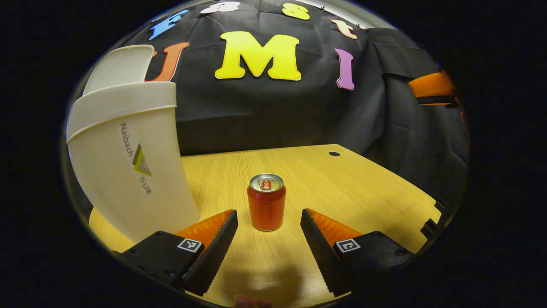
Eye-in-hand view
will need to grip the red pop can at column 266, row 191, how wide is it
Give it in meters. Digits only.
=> 0.05
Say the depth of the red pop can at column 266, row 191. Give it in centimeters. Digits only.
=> 18
